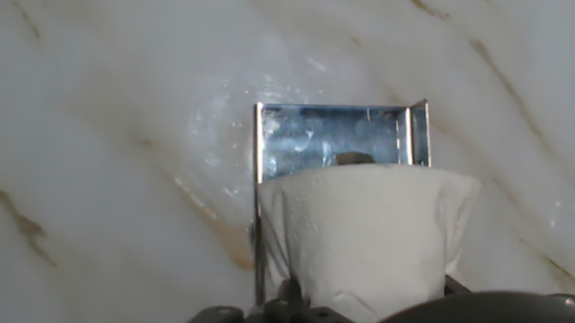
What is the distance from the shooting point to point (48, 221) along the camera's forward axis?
28.7 cm

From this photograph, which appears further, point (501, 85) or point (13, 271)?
point (501, 85)

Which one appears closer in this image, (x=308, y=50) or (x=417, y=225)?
(x=417, y=225)

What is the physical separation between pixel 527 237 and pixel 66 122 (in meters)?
0.282

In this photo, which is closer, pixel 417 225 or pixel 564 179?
pixel 417 225

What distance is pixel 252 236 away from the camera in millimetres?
294

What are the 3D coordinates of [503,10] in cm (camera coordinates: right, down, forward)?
(13.6, -9.5, 32.5)

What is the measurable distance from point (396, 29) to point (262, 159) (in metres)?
0.118

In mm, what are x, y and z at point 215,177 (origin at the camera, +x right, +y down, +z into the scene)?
(-43, 9, 297)

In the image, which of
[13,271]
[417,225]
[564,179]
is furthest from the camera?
[564,179]

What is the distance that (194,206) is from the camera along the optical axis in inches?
11.57

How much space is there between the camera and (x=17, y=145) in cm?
29.1

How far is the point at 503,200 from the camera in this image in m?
0.309

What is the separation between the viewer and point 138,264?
287 mm

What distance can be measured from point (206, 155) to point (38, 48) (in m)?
0.117

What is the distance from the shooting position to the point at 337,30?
1.034 ft

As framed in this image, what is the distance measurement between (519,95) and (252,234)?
0.186 meters

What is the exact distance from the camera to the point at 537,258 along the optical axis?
0.306 meters

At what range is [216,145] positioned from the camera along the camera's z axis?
0.983ft

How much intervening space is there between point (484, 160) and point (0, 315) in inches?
11.60

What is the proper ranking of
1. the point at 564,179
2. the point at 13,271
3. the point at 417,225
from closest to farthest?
the point at 417,225
the point at 13,271
the point at 564,179

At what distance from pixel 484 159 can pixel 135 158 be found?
21.0 cm

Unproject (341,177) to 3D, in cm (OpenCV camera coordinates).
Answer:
(1.9, 0.6, 18.0)
